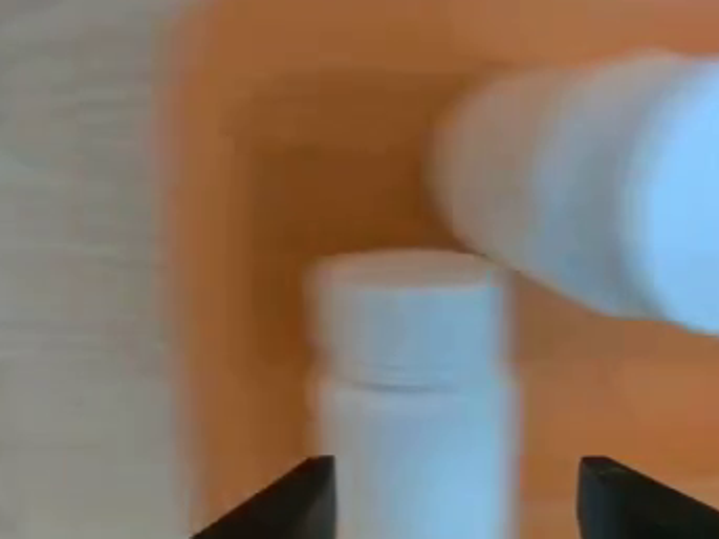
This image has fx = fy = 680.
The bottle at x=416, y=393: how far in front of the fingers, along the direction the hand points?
17 mm.
